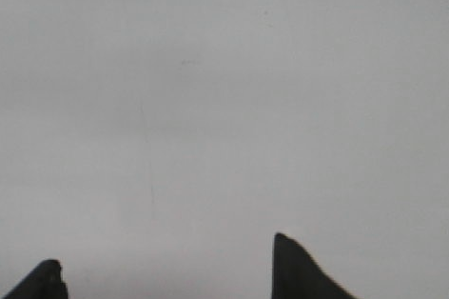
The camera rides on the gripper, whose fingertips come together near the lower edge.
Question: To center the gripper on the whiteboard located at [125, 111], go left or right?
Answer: left

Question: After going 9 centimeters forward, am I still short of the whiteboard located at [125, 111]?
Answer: yep

